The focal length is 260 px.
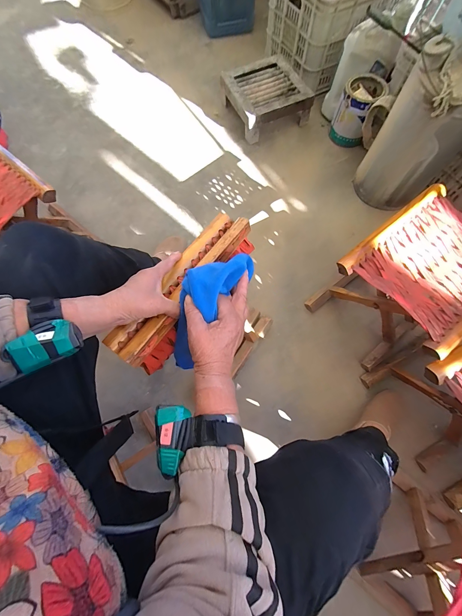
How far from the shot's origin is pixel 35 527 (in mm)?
156

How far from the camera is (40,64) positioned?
3.830 ft

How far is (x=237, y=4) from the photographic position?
119.2cm

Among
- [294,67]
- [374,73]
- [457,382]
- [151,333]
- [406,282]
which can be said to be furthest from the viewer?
[294,67]

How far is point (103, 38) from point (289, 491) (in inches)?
70.84

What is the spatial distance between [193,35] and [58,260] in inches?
58.18

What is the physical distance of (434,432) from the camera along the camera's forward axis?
0.69 m

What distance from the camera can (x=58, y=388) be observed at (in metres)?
0.37

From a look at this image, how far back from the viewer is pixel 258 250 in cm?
86.1

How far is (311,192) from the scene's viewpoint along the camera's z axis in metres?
0.93

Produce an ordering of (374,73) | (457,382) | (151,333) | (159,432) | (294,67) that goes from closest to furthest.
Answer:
(159,432) → (151,333) → (457,382) → (374,73) → (294,67)

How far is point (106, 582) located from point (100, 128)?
1312mm

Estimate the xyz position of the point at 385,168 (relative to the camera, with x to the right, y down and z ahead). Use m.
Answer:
(0.462, -0.416, 0.779)

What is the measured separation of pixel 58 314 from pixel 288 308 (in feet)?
2.02

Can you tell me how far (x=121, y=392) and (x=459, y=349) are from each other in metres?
0.78

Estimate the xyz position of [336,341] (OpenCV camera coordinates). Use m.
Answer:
(0.307, 0.098, 0.763)

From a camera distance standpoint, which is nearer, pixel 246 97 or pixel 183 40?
pixel 246 97

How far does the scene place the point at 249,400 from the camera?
28.31 inches

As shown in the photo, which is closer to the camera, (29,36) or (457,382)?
(457,382)

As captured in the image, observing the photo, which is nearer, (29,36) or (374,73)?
(374,73)

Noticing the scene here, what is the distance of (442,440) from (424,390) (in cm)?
16.4

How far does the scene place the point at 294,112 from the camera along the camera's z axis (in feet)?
3.17

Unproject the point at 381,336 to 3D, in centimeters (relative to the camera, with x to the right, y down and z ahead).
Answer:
(43.6, 8.2, 75.7)
